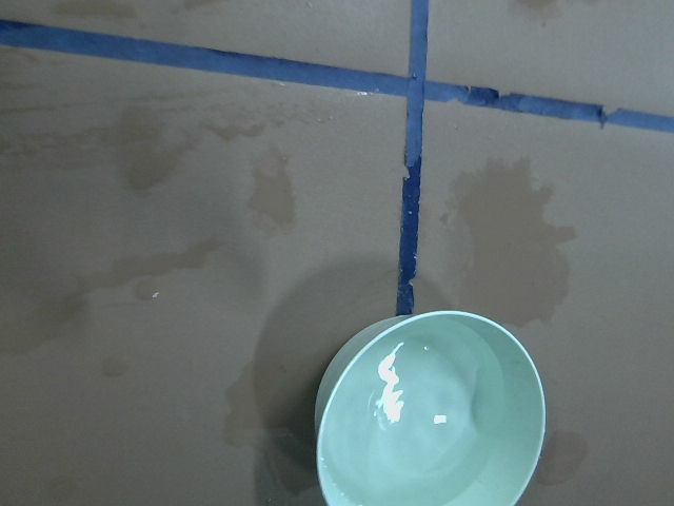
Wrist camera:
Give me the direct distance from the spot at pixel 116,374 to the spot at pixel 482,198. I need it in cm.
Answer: 20.8
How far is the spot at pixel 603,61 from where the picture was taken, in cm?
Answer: 29.2
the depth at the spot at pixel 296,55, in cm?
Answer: 23.5
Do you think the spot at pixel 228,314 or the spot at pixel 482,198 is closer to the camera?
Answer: spot at pixel 228,314
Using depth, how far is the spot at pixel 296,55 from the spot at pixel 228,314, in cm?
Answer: 12.9
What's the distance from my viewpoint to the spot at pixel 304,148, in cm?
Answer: 24.0
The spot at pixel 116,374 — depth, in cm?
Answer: 22.2
